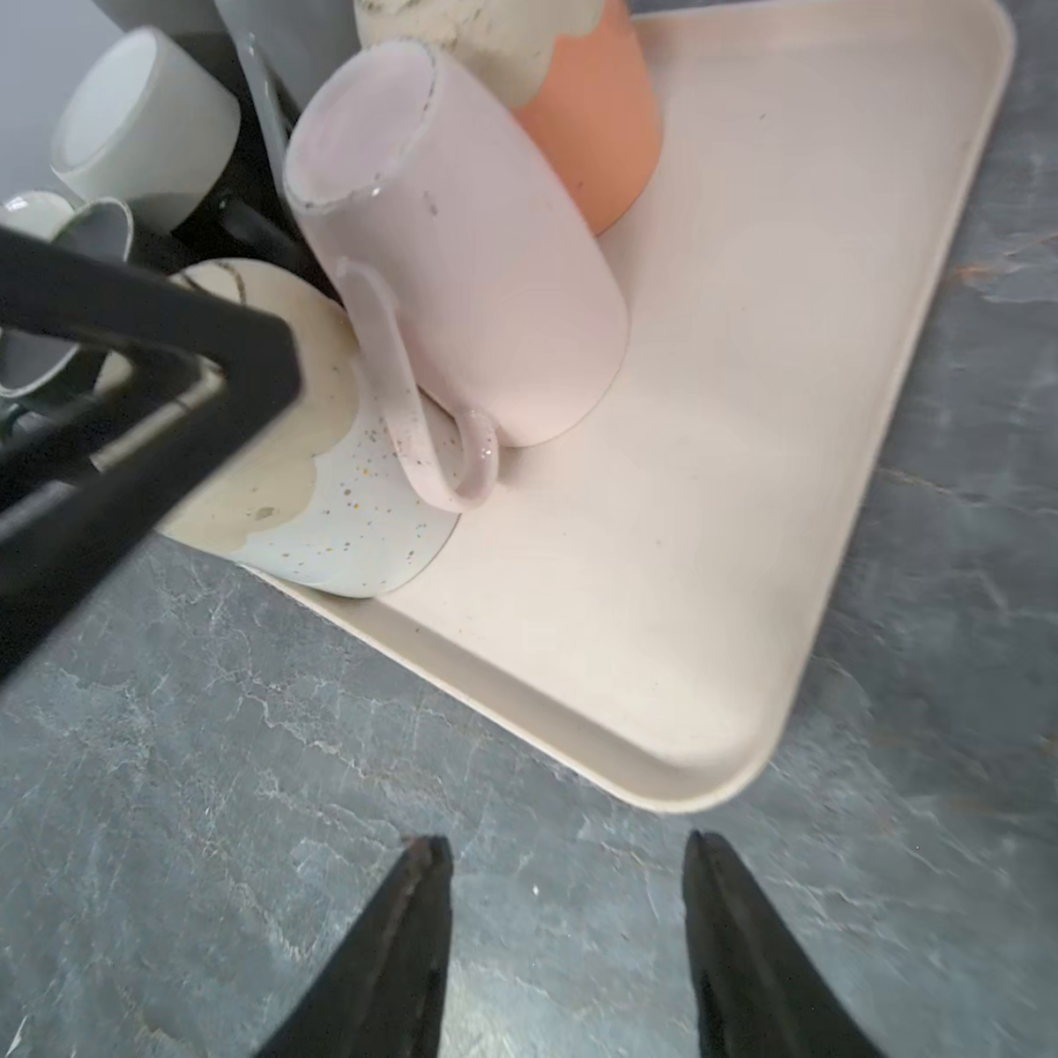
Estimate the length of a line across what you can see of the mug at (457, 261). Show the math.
True size ≈ 7.3 cm
Endpoints: (348, 309), (576, 210)
Size in the image = √((576 − 348)² + (309 − 210)²) = 249 px
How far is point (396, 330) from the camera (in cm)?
16.6
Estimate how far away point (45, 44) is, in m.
0.413
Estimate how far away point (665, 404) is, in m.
0.210
